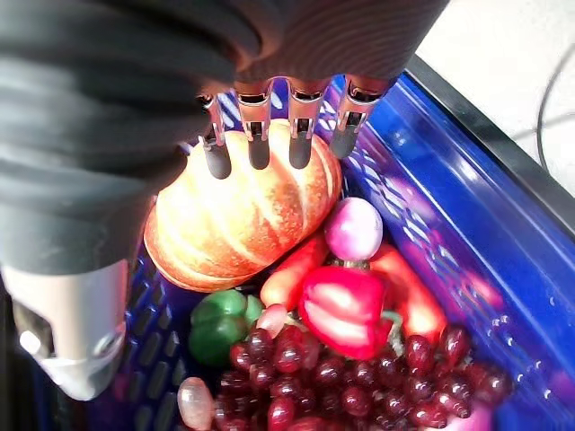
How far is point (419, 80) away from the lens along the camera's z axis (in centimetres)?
17.3

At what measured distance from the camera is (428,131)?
0.591 ft

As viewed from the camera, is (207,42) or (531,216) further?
(531,216)

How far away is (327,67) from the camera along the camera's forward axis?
85mm

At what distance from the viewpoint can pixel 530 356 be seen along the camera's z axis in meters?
0.17

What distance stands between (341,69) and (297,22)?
0.03m

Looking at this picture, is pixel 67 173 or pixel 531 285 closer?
pixel 67 173

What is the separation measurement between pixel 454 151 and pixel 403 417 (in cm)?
19.2

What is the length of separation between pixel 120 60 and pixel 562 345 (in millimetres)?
224

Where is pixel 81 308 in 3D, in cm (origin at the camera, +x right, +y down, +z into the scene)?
(-3.7, 1.6, 5.5)

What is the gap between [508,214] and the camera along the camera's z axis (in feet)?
0.50

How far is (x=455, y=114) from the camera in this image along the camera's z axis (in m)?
0.17

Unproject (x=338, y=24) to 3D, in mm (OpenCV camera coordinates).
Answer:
(15, -48, 67)

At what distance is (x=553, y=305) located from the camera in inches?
5.77

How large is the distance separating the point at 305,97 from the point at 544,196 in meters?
0.13

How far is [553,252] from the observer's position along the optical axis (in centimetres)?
13.7

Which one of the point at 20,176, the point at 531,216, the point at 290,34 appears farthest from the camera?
the point at 531,216

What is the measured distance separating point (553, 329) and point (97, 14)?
222 millimetres

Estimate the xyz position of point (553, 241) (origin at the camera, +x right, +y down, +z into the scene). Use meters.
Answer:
(0.135, 0.007, 0.136)

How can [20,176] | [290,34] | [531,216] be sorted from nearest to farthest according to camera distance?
[20,176]
[290,34]
[531,216]

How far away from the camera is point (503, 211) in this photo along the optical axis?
0.15 meters

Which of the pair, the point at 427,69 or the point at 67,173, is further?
the point at 427,69

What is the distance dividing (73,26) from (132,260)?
42mm
